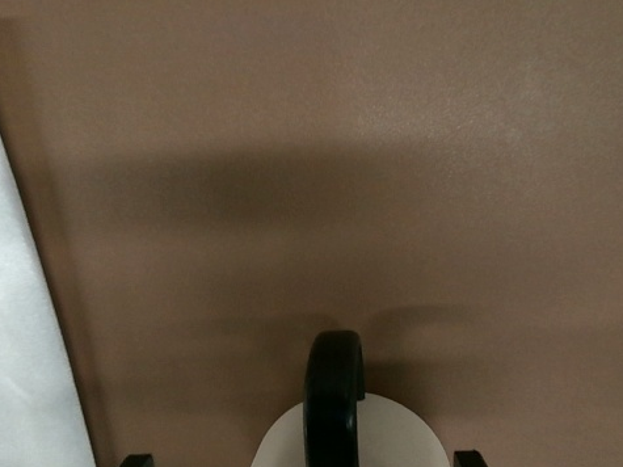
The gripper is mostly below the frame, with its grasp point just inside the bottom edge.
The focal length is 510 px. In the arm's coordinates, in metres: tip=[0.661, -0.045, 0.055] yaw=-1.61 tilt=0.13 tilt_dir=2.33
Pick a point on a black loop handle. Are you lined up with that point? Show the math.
Black loop handle: pixel (336, 407)
Going straight down, the gripper lands at: (305, 459)
Error right in the image ≈ 0.011 m
Error up in the image ≈ 0.023 m
Image right, in the arm's axes = (cos(yaw), sin(yaw)) = (cos(-1.61), sin(-1.61)) = (-0.039, -0.999)
Image up, in the arm's axes = (-sin(yaw), cos(yaw)) = (0.999, -0.039)
Move = error right × image right + error up × image up = 0.011 × (-0.039, -0.999) + 0.023 × (0.999, -0.039) = (0.023, -0.012) m
Goal = tip + move = (0.661, -0.045) + (0.023, -0.012) = (0.684, -0.057) m
Length of the move = √(0.023² + (-0.012)²) = 0.026 m
Lined up (within 0.02 m)? 0.026 ≥ 0.02, so no
